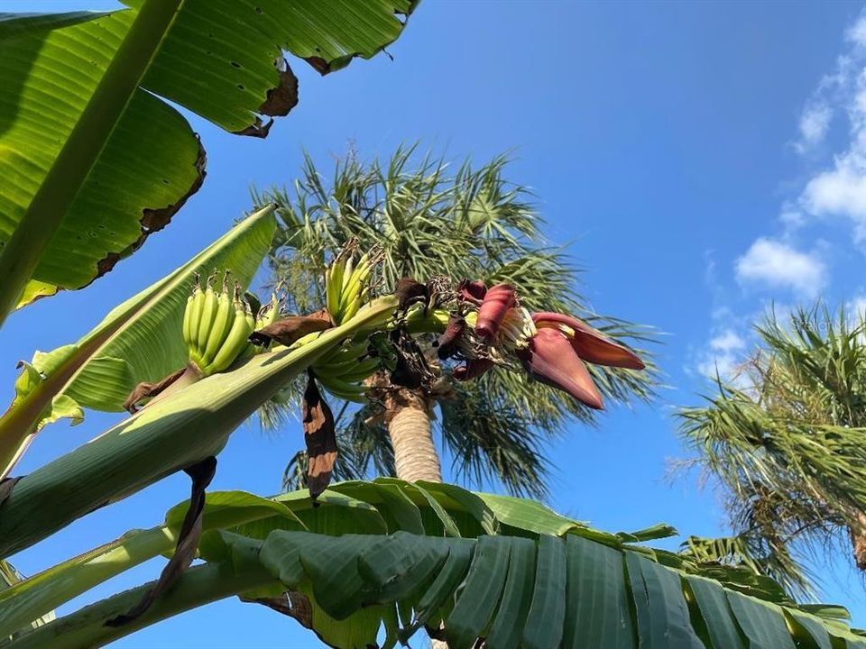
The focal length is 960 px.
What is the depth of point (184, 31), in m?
1.682
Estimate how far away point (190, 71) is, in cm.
174.0
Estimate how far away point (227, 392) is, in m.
1.383
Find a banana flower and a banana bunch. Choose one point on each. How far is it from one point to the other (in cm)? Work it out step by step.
Banana flower: pixel (536, 342), depth ~ 146.9 cm
Banana bunch: pixel (220, 325), depth ~ 159.2 cm
Offset across the image ~ 51.3 cm
Depth offset = 159.2 - 146.9 = 12.3 cm
Total distance = sqrt(offset across the image**2 + depth offset**2) = sqrt(51.3**2 + 12.3**2) = 52.8 cm
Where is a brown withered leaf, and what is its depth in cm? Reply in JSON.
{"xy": [183, 545], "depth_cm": 140.0}
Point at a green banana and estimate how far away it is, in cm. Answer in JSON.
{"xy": [220, 323], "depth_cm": 159.7}
